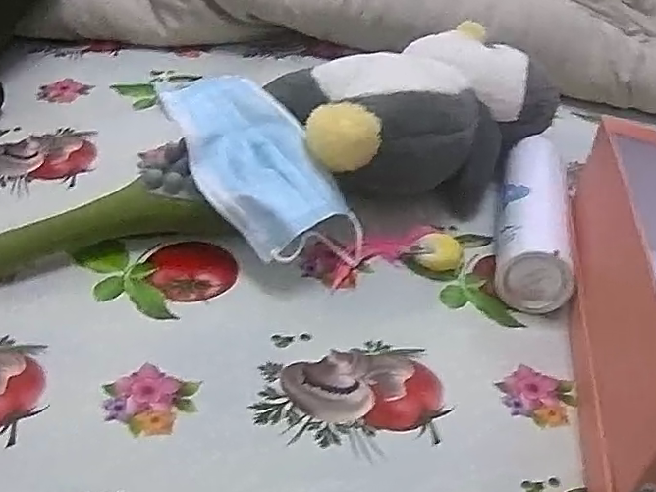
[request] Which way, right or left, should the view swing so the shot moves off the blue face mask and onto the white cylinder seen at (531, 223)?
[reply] right
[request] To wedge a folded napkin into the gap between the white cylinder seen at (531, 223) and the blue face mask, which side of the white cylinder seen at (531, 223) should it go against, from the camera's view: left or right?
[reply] left
